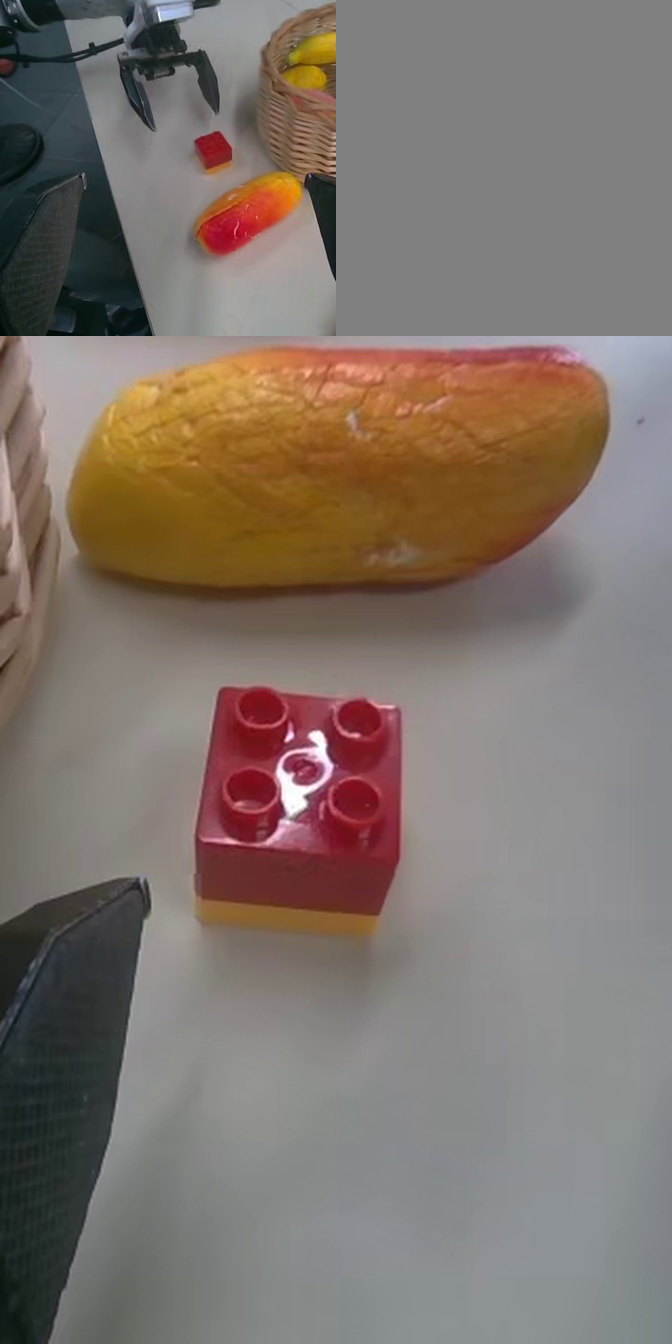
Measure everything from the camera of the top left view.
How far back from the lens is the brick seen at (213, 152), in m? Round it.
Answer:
0.33 m
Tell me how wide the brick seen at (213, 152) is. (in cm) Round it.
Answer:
3 cm
